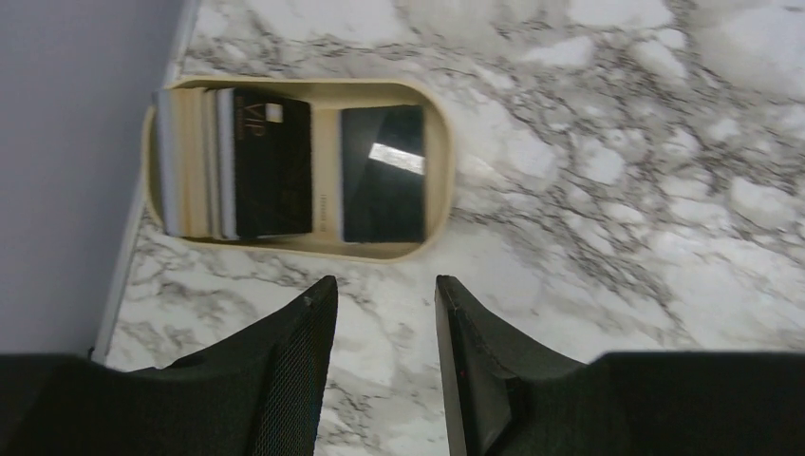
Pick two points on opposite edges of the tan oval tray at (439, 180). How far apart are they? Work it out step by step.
Physical size ≈ 18.6 cm
Edge pixels: (150, 164), (453, 172)
Apparent size = √((453 − 150)² + (172 − 164)²) = 303 px
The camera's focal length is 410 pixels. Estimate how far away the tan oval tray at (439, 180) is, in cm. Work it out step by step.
Distance from the camera = focal length × physical size ÷ apparent size = 410 × 18.6 ÷ 303 = 25.2 cm
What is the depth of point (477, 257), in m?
0.27
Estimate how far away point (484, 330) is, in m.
0.09
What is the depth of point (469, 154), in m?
0.26
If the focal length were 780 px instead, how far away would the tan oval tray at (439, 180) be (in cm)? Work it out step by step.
Distance from the camera = focal length × physical size ÷ apparent size = 780 × 18.6 ÷ 303 = 47.9 cm
